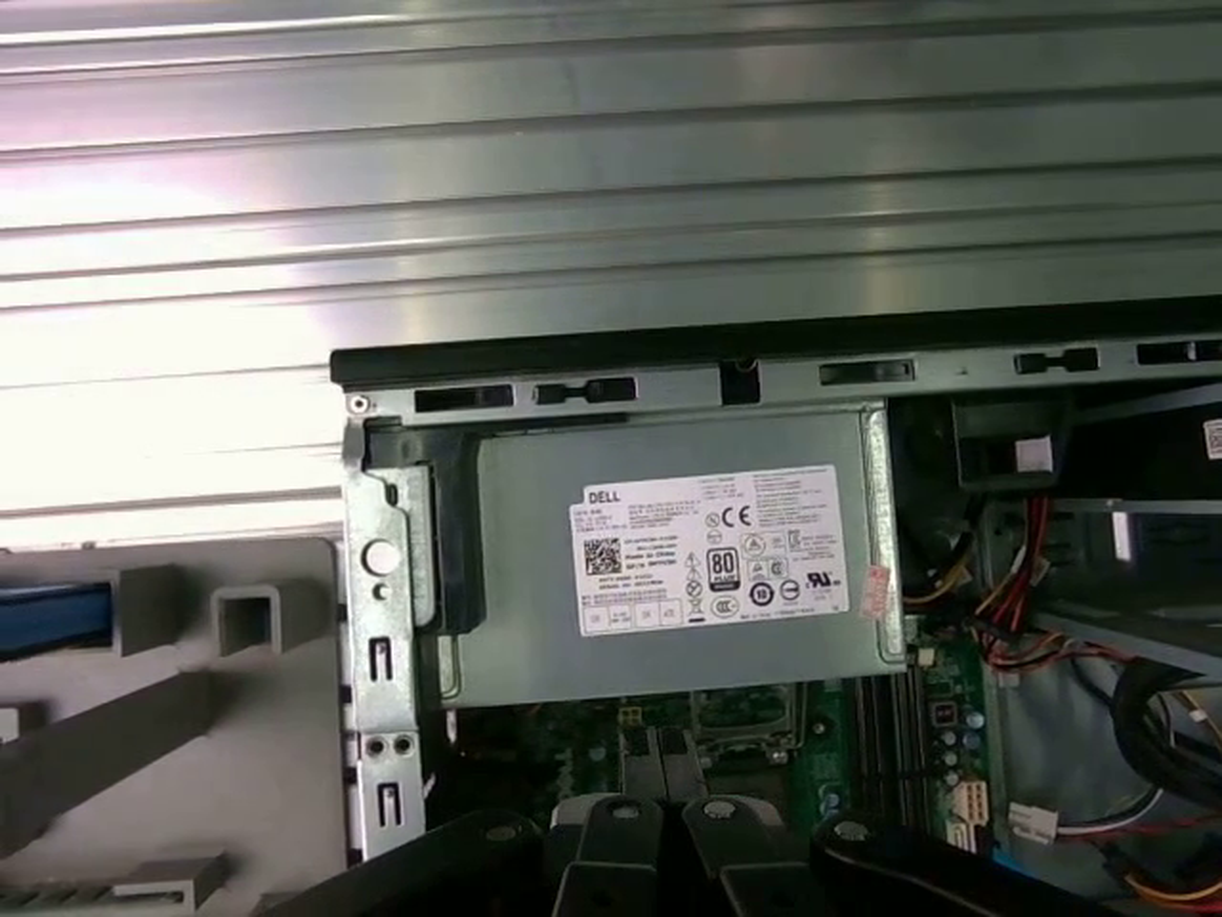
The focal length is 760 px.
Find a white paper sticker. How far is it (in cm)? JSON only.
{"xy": [715, 549], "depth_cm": 21.6}
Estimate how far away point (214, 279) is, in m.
0.376
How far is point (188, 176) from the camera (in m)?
0.378
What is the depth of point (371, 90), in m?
0.381
